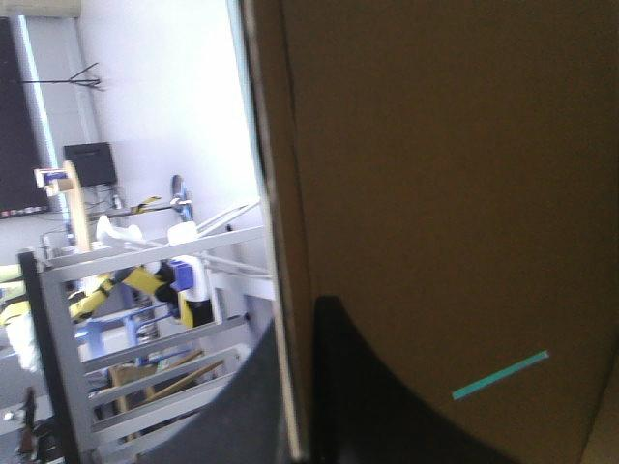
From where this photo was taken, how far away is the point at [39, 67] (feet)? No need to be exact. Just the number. 14
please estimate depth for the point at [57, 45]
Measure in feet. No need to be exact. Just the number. 14
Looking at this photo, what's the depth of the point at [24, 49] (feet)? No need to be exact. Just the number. 14
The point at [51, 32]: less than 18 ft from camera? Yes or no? Yes.
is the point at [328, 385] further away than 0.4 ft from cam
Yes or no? No.
